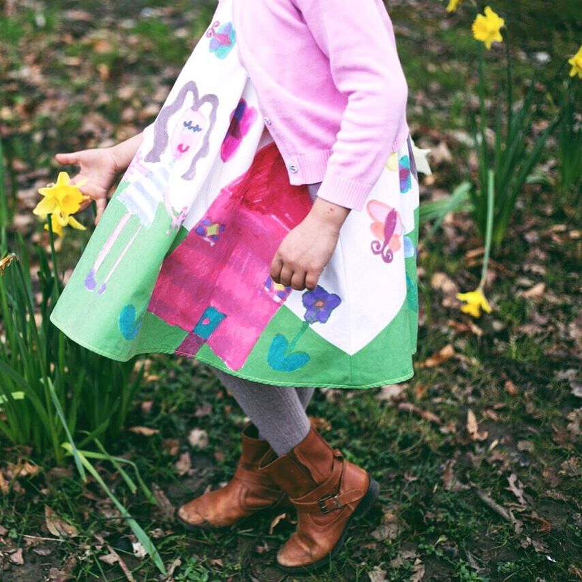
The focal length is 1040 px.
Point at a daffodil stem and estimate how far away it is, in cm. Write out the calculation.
Position in the image: (488, 225)
Endpoints: (482, 290), (493, 170)
Size in pixels = √((493 − 482)² + (290 − 170)²) = 121 px
Real size ≈ 19.7 cm
Depth = focal length × real size / size in pixels = 1040 × 19.7 / 121 = 169.3 cm
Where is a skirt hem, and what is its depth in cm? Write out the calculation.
Position in the image: (226, 369)
Endpoints: (54, 325), (411, 377)
Size in pixels = √((411 − 54)² + (377 − 325)²) = 361 px
Real size ≈ 37.5 cm
Depth = focal length × real size / size in pixels = 1040 × 37.5 / 361 = 108.0 cm
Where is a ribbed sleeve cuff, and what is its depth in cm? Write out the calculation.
Position in the image: (344, 191)
Endpoints: (319, 186), (367, 196)
Size in pixels = √((367 − 319)² + (196 − 186)²) = 49 px
Real size ≈ 4.7 cm
Depth = focal length × real size / size in pixels = 1040 × 4.7 / 49 = 99.8 cm
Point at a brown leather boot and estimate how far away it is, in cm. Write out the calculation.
Position in the image: (319, 499)
Endpoints: (313, 427), (313, 569)
Size in pixels = 569 − 427 = 142 px
Real size ≈ 17.5 cm
Depth = focal length × real size / size in pixels = 1040 × 17.5 / 142 = 128.2 cm
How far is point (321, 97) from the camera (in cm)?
102.7
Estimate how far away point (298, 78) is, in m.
1.02
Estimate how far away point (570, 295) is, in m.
1.75
